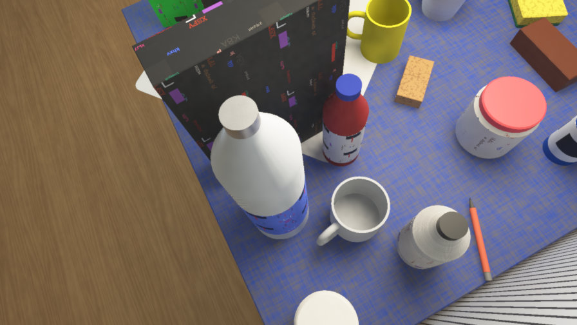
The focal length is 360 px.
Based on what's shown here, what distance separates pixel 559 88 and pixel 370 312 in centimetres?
46.9

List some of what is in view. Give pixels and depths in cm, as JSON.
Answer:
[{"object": "jar", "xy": [500, 117], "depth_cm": 47.8}, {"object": "mug", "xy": [357, 210], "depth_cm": 54.7}, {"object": "pen", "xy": [480, 242], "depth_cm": 51.1}, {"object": "box", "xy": [414, 82], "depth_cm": 59.7}]

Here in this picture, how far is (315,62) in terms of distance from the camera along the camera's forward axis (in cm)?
42.2

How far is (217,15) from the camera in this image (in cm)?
34.2

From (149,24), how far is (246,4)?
466 millimetres

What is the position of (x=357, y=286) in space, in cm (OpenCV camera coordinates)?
(9.8, 17.6, 51.1)

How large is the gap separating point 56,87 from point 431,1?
1.748 meters

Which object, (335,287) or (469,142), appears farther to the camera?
(469,142)

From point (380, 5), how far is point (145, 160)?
1238 millimetres

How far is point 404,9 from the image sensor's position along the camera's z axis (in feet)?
1.925

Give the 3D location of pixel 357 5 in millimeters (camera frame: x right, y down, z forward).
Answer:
(134, -303, 696)

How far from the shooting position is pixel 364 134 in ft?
1.956

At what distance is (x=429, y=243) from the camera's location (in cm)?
41.5

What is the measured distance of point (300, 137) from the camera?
57.8 cm

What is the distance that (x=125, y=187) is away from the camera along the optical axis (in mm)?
1503

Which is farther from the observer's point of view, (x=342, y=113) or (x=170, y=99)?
(x=342, y=113)

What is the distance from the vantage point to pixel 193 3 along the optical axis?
2.196ft

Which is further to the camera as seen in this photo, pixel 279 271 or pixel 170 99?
pixel 279 271
